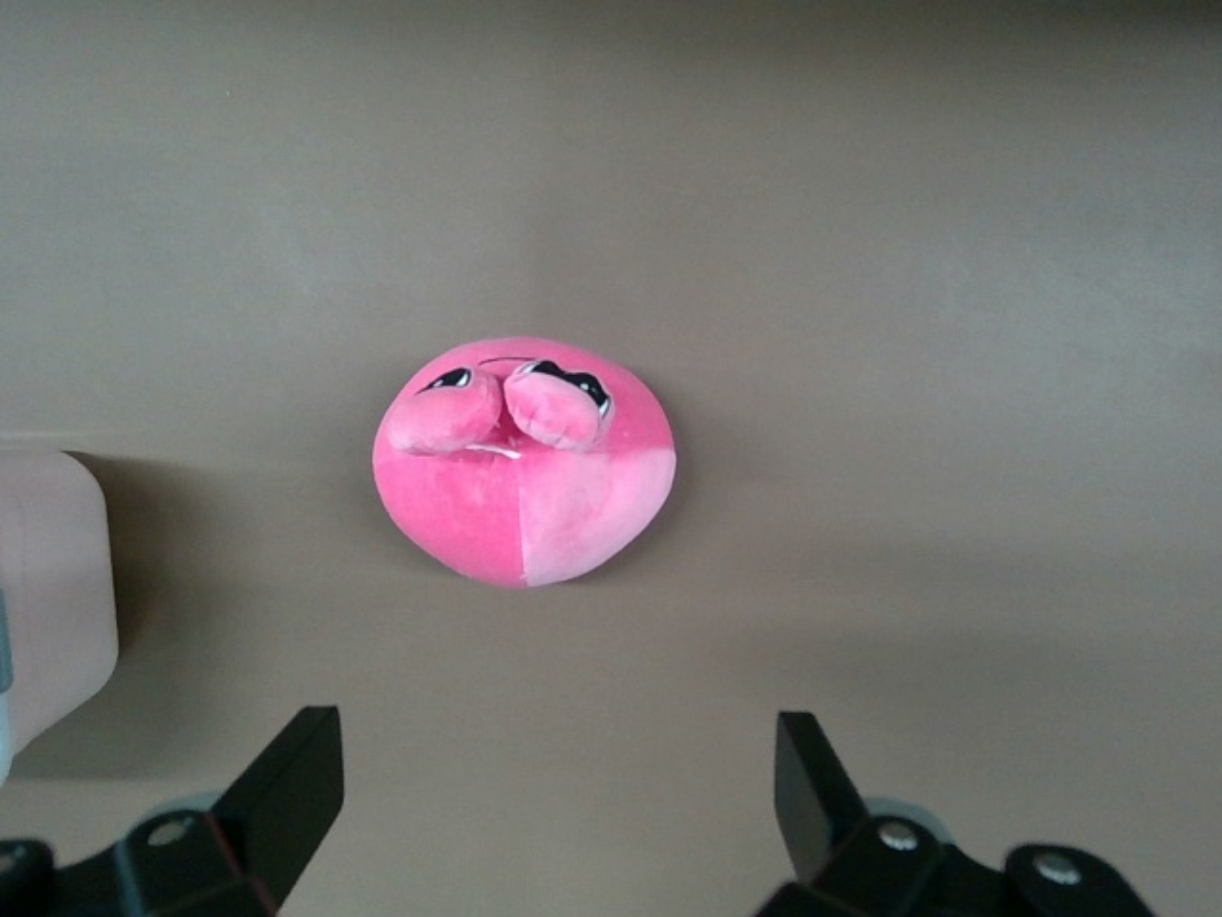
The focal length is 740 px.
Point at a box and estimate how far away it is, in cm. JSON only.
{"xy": [48, 574], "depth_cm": 47.2}
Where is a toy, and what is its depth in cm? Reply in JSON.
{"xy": [526, 480], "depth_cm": 40.2}
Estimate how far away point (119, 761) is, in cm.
57.5
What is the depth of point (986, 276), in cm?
51.6
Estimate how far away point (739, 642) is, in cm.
55.0
